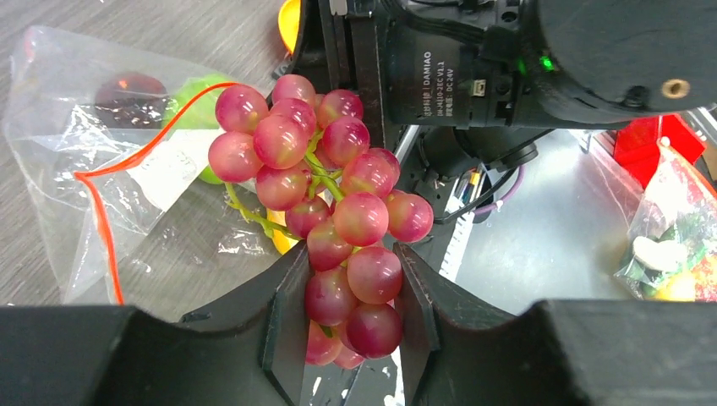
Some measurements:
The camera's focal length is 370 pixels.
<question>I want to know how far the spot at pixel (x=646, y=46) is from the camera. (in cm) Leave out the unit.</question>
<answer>8.0</answer>
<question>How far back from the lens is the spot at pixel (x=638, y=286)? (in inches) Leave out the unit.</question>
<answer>21.5</answer>
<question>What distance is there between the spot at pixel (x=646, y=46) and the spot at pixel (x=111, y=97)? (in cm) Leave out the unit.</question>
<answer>33.8</answer>
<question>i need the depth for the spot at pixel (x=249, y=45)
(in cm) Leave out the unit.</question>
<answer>36.9</answer>
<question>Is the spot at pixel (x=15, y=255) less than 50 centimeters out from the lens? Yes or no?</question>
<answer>Yes</answer>
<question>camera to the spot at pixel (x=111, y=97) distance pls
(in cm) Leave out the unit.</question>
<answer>28.9</answer>
